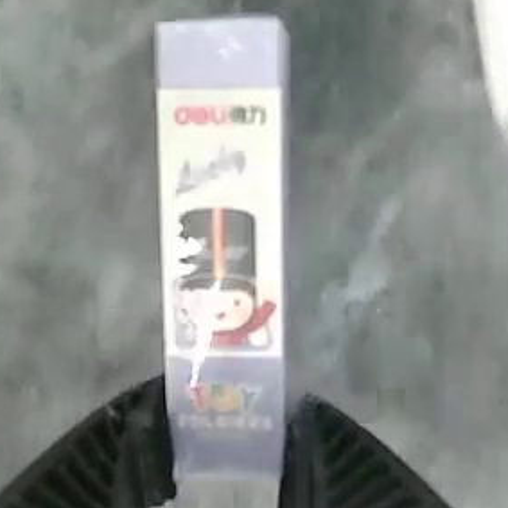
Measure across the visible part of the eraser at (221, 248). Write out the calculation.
Physical span ≈ 6.8 cm
Edge pixels: (221, 18), (221, 476)
Span in the image = 476 - 18 = 458 px
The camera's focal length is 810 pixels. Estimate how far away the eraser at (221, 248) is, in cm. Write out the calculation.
Distance = focal length · physical span / span in the image = 810 · 6.8 / 458 = 12.0 cm
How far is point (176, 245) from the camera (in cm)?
11.7
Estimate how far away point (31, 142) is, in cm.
13.6
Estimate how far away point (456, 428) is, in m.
0.154
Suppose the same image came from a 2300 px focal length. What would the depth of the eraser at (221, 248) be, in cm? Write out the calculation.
Distance = focal length · physical span / span in the image = 2300 · 6.8 / 458 = 34.1 cm
